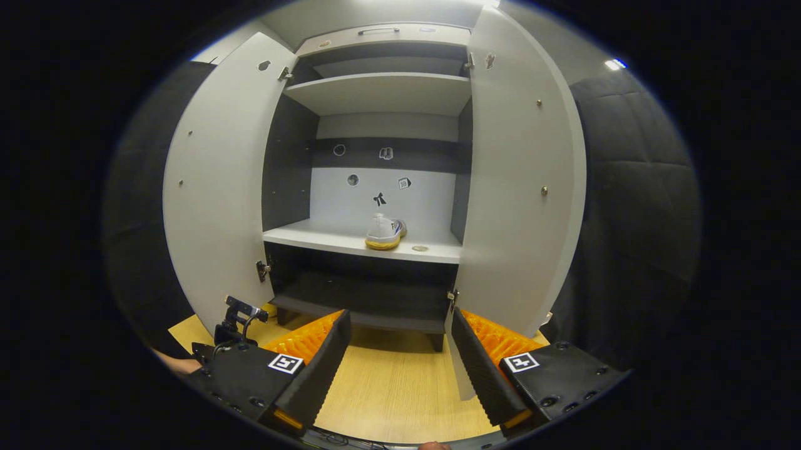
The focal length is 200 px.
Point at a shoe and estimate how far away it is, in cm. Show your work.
Pixel: (388, 230)
Endpoints: (370, 228), (400, 238)
Span in the image = sqrt((400 - 370)**2 + (238 - 228)**2) = 32 px
True span ~ 6.5 cm
Distance from the camera = focal length * true span / span in the image = 200 * 6.5 / 32 = 40.6 cm
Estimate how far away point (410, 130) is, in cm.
56.8
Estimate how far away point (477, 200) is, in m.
0.31
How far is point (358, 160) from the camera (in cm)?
60.0
